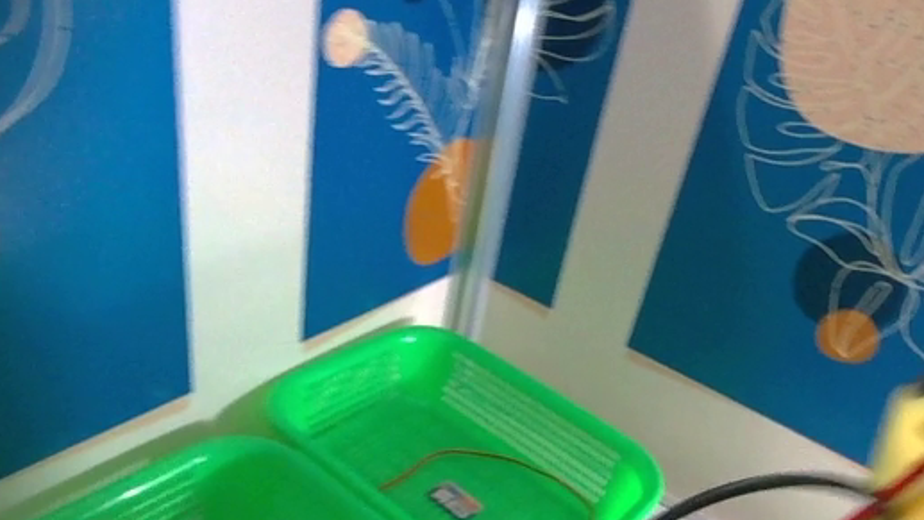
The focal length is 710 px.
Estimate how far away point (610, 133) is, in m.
0.80
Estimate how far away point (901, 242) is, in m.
0.68
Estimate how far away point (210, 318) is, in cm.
61.7
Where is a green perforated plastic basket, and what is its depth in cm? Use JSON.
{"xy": [406, 395], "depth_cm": 87.0}
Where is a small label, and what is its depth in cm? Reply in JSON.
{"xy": [449, 495], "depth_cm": 76.0}
